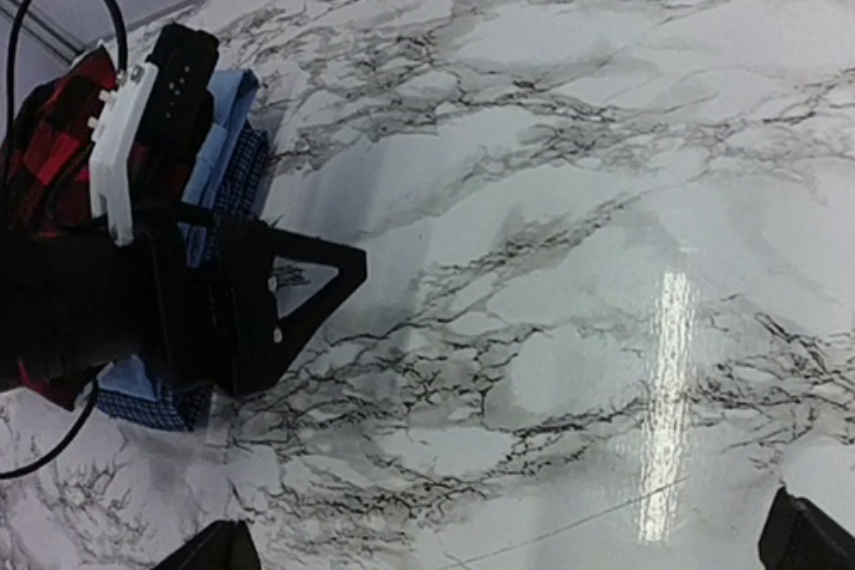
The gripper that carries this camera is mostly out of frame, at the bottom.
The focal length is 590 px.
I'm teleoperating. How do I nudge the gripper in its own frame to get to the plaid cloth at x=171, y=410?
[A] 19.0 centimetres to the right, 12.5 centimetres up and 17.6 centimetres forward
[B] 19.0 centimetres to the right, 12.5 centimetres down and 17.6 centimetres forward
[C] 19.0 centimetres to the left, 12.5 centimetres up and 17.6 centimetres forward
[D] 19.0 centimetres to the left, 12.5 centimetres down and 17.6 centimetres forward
D
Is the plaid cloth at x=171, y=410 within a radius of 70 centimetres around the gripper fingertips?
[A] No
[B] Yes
B
